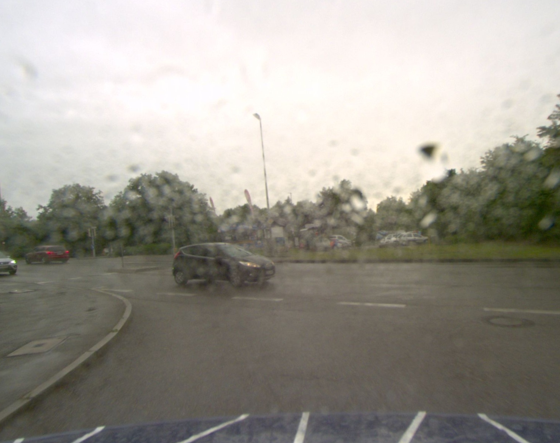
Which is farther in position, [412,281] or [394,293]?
[412,281]

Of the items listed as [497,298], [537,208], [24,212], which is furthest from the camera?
[24,212]

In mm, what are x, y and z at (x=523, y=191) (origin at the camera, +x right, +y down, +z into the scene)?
(18042, -2187, 24102)

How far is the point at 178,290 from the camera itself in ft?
39.7

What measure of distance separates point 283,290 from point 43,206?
66331 millimetres

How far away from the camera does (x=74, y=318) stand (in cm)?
781

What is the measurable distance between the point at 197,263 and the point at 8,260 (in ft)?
53.7

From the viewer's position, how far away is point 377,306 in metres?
7.72

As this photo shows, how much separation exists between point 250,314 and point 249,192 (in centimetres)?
2796

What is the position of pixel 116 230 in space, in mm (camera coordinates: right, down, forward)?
(-26133, 1601, 57797)

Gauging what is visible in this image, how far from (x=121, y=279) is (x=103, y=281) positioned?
2.69 ft

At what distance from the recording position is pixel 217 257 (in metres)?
13.0

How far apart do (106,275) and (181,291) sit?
30.7 ft

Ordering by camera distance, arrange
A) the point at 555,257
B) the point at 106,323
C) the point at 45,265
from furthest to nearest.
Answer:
the point at 45,265, the point at 555,257, the point at 106,323

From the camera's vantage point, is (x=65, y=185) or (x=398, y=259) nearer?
(x=398, y=259)

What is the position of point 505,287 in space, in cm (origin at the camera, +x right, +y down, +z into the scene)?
(650, 190, 929)

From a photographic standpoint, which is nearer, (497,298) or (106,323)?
(106,323)

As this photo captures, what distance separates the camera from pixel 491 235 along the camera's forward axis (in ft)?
84.1

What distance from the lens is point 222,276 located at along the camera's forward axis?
37.3ft

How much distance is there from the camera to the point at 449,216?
36.7 m

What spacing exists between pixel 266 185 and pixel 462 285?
1666 centimetres

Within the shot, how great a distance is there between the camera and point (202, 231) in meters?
69.5

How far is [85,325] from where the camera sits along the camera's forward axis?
22.9 feet
